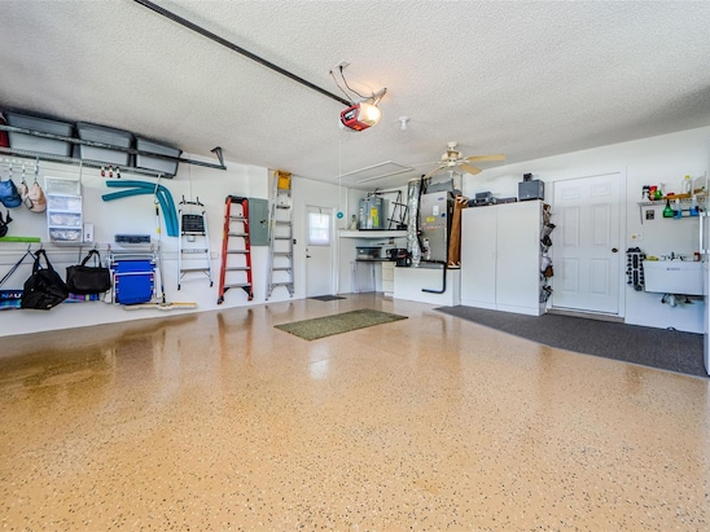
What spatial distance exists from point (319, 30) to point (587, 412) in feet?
10.4

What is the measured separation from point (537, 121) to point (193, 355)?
15.5ft

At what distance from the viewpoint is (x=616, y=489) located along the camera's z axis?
4.65 ft

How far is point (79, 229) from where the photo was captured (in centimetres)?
364

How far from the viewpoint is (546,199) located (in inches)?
216

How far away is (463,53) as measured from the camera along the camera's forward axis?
98.1 inches

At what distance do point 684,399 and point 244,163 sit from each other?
6.05 meters

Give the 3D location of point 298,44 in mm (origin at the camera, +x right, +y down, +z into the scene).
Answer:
(-447, -1705, 2308)

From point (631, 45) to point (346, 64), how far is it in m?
2.18

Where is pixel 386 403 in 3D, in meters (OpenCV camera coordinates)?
(0.21, 0.95, 2.12)

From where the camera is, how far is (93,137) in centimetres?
358

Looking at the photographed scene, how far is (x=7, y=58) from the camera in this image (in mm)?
2297

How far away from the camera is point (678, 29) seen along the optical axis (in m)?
2.34

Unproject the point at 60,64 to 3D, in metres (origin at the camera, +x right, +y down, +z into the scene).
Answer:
(-2.52, -1.72, 2.40)

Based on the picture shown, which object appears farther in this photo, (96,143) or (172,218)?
(172,218)

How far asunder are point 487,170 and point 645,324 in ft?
11.1

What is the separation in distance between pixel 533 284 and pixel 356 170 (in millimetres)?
3671

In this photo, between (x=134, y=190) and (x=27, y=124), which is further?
(x=134, y=190)

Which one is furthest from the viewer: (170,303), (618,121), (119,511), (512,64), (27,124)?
(170,303)

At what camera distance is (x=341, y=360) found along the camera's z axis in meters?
2.91

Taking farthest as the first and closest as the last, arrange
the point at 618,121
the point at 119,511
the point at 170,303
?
the point at 170,303 > the point at 618,121 > the point at 119,511

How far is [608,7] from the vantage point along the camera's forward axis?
2.10m

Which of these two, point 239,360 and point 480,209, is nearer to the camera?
point 239,360
